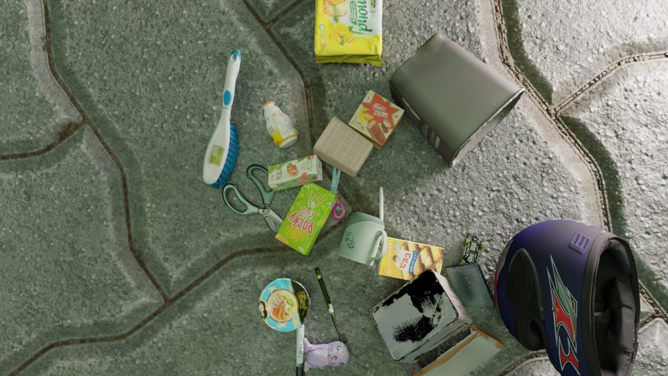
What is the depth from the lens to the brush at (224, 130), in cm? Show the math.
Opposite edges: (240, 52), (209, 185)
Actual size across the view ≈ 31.5 cm
Size in the image = √((240 - 209)² + (185 - 52)²) = 137 px
Focal length ≈ 480 px
Depth = focal length · actual size / size in the image = 480 · 31.5 / 137 = 110.4 cm
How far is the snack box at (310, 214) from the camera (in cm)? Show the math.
Opposite edges: (322, 187), (290, 247)
Actual size across the view ≈ 15.7 cm
Size in the image = √((322 - 290)² + (247 - 187)²) = 68 px
Depth = focal length · actual size / size in the image = 480 · 15.7 / 68 = 110.8 cm
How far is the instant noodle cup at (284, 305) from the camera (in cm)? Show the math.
Opposite edges: (284, 278), (285, 332)
Actual size across the view ≈ 12.0 cm
Size in the image = √((285 - 284)² + (332 - 278)²) = 54 px
Depth = focal length · actual size / size in the image = 480 · 12.0 / 54 = 106.7 cm
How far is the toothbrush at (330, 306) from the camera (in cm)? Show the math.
Opposite edges: (315, 267), (345, 343)
Actual size across the view ≈ 18.9 cm
Size in the image = √((345 - 315)² + (343 - 267)²) = 82 px
Depth = focal length · actual size / size in the image = 480 · 18.9 / 82 = 110.6 cm
